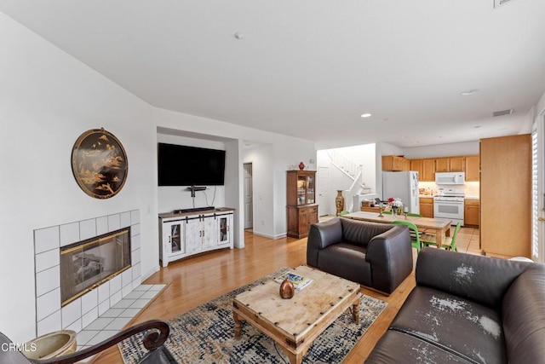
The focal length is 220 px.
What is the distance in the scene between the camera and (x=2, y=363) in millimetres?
825

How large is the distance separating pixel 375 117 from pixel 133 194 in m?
4.02

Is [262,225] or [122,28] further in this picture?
[262,225]

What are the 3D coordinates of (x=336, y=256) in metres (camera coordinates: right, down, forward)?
(0.89, 1.02, 3.11)

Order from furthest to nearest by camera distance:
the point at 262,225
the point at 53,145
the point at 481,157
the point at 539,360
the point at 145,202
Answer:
the point at 262,225, the point at 481,157, the point at 145,202, the point at 53,145, the point at 539,360

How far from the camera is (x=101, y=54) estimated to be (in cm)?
201

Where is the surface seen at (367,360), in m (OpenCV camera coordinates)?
(0.51, 0.96, 1.21)

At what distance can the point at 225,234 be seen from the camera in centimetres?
447

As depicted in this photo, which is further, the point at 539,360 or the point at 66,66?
the point at 66,66

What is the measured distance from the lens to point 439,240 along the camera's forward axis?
3275mm

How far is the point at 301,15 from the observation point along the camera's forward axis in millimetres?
1525

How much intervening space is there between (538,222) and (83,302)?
5.60 m

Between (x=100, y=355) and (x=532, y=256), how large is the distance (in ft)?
18.7

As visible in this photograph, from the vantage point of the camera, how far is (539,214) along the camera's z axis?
9.97 ft

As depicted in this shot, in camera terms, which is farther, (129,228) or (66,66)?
(129,228)

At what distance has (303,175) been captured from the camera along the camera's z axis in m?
5.64

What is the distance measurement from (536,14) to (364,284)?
286 centimetres

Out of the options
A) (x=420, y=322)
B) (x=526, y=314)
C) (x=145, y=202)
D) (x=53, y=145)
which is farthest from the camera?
(x=145, y=202)

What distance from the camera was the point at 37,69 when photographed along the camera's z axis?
177 cm

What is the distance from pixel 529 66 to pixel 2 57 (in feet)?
14.7

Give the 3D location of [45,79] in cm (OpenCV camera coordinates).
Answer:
(-186, -84, 184)

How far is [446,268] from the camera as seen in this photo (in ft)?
6.34

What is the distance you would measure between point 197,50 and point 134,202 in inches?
82.3
